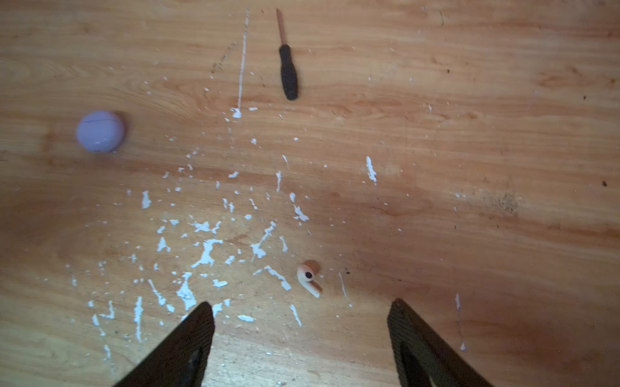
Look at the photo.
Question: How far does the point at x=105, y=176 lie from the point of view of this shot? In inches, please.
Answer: 10.2 in.

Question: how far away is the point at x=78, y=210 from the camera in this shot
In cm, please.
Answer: 24.8 cm.

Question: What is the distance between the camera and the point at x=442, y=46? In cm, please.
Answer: 28.5 cm.

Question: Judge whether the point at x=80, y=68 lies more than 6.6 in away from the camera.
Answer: Yes.

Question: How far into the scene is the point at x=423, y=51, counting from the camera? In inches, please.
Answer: 11.2 in.

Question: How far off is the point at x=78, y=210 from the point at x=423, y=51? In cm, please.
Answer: 45.7 cm.

